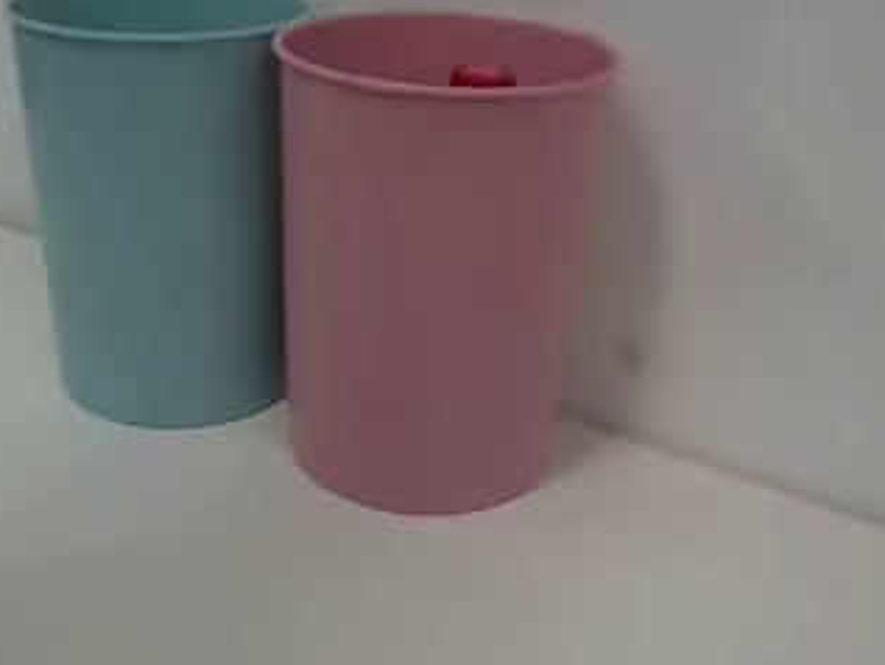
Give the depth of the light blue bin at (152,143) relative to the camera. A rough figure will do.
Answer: Looks like 21 inches.
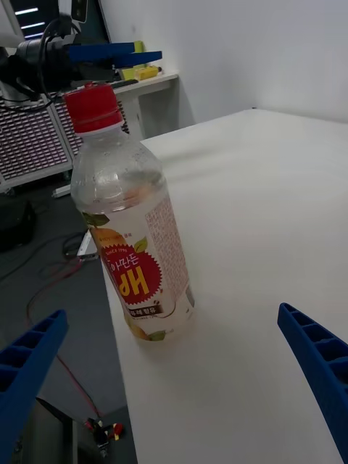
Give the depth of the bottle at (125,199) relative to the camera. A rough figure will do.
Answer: Looks like 7 inches.
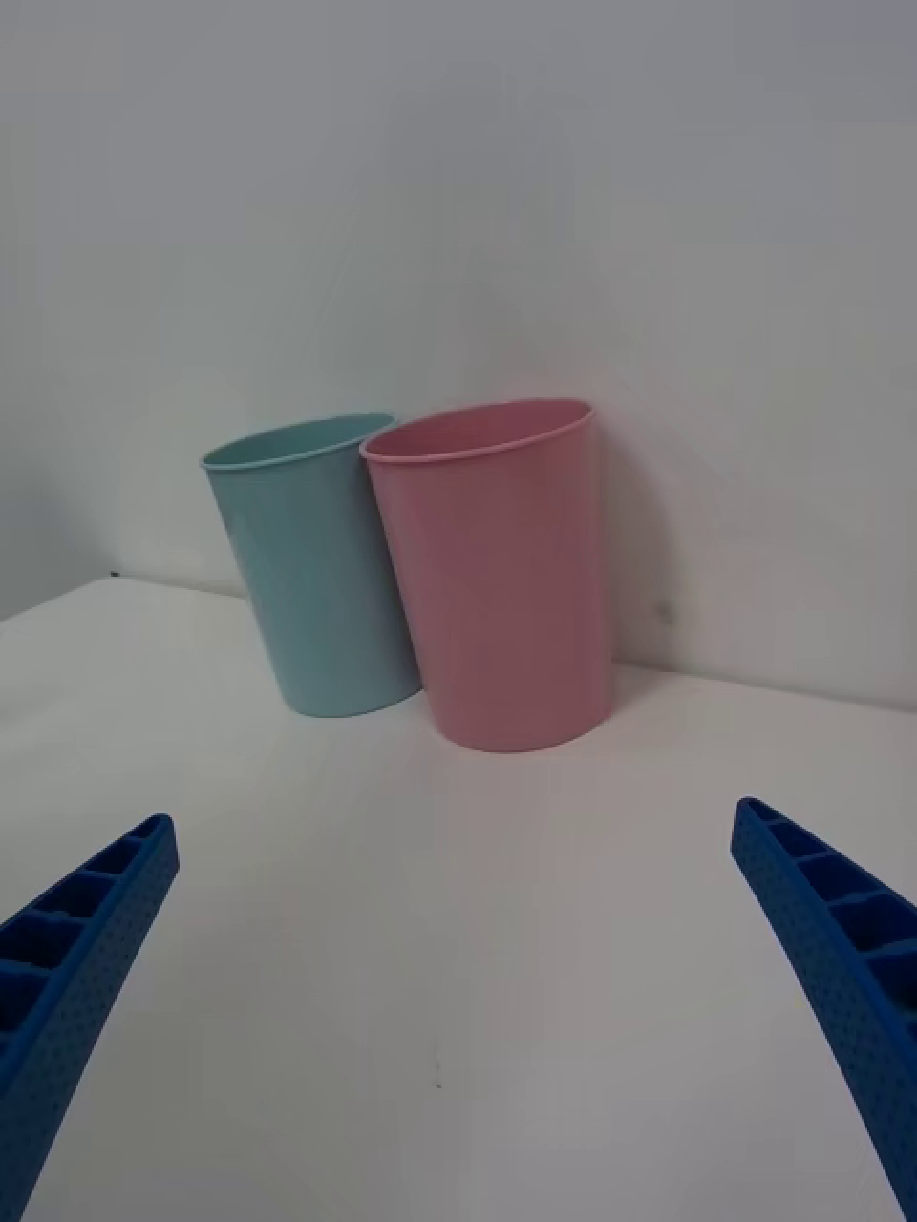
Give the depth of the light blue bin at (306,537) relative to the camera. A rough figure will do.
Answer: Looks like 22 inches.
